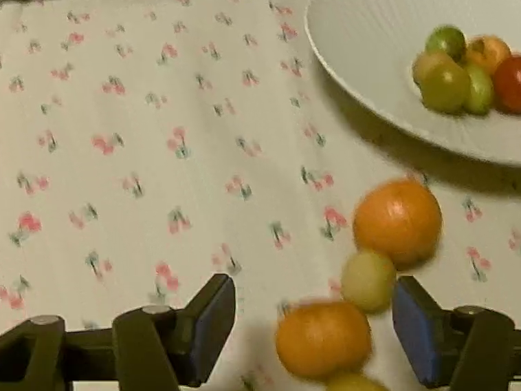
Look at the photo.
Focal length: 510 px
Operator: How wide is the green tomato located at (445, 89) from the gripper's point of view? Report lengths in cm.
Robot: Roughly 2.8 cm
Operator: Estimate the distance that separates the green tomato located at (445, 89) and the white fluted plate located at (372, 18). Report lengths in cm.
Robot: Roughly 8.4 cm
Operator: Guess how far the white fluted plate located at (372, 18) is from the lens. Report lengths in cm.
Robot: Roughly 34.0 cm
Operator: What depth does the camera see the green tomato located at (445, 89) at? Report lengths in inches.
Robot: Roughly 11.4 in
